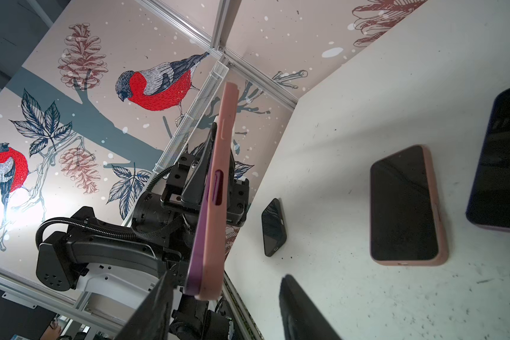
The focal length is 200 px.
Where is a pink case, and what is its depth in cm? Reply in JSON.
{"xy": [214, 250], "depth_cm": 10.0}
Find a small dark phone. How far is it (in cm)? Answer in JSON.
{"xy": [272, 216], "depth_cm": 53.7}
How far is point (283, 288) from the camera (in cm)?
8.6
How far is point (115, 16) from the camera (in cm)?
77.7
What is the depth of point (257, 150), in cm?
86.1
